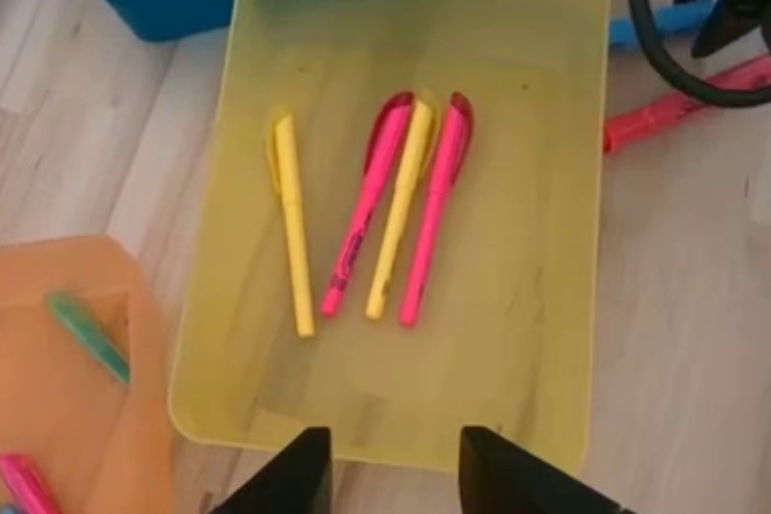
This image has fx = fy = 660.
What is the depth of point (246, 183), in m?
0.381
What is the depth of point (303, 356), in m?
0.363
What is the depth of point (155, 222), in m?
0.383
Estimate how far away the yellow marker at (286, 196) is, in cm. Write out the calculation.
Real span ~ 12.7 cm
Opposite edges: (278, 119), (301, 335)
Apparent span = sqrt((301 - 278)**2 + (335 - 119)**2) = 217 px
Depth = focal length * real span / apparent span = 660 * 12.7 / 217 = 38.6 cm
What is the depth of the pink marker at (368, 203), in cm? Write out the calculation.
Real span ~ 13.2 cm
Opposite edges: (336, 314), (400, 94)
Apparent span = sqrt((400 - 336)**2 + (314 - 94)**2) = 229 px
Depth = focal length * real span / apparent span = 660 * 13.2 / 229 = 38.0 cm
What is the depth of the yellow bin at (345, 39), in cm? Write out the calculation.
Real span ~ 22.0 cm
Opposite edges: (206, 208), (597, 226)
Apparent span = sqrt((597 - 206)**2 + (226 - 208)**2) = 391 px
Depth = focal length * real span / apparent span = 660 * 22.0 / 391 = 37.1 cm
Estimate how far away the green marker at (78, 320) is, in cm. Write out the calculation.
Real span ~ 6.4 cm
Opposite edges: (50, 292), (129, 371)
Apparent span = sqrt((129 - 50)**2 + (371 - 292)**2) = 112 px
Depth = focal length * real span / apparent span = 660 * 6.4 / 112 = 37.7 cm
